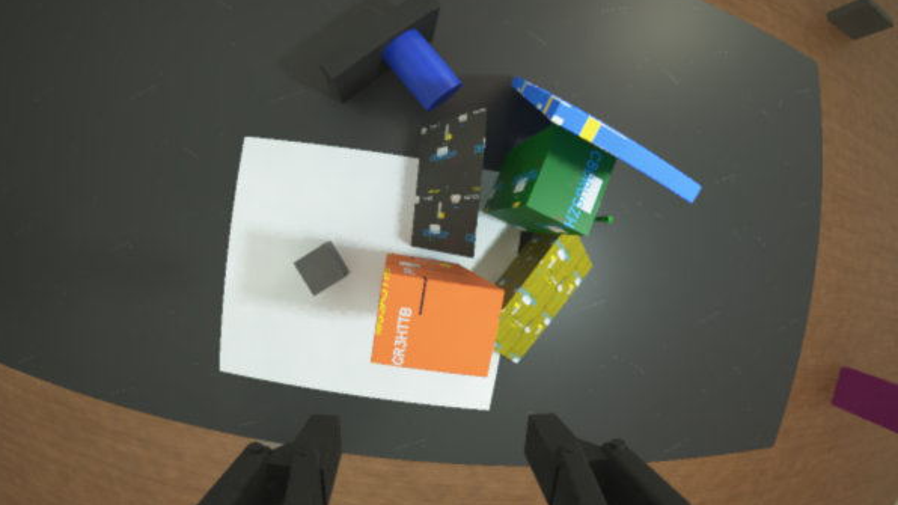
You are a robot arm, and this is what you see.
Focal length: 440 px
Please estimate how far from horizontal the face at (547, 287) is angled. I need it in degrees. 45
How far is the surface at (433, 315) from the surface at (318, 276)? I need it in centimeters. 18
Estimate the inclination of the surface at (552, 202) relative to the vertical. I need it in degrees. 90
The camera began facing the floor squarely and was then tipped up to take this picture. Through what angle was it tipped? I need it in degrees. 8
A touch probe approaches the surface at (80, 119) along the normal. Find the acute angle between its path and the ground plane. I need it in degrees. 90
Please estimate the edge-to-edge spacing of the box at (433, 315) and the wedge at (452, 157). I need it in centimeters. 1
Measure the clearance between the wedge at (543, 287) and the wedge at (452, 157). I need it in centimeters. 5
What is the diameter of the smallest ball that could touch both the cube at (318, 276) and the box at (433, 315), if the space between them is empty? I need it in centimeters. 3
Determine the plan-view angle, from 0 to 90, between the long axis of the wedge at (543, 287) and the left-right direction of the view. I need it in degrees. 51
